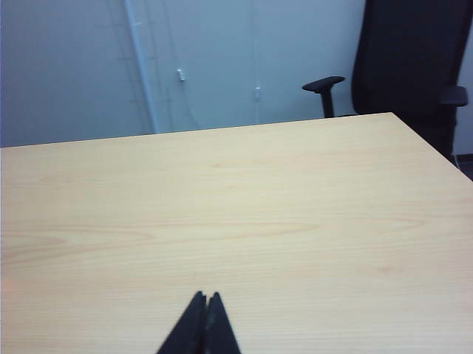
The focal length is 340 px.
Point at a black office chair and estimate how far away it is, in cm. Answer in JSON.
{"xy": [410, 66], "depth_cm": 134.1}
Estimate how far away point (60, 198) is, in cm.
51.6
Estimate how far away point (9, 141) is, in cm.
197.7
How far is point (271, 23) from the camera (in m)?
1.605
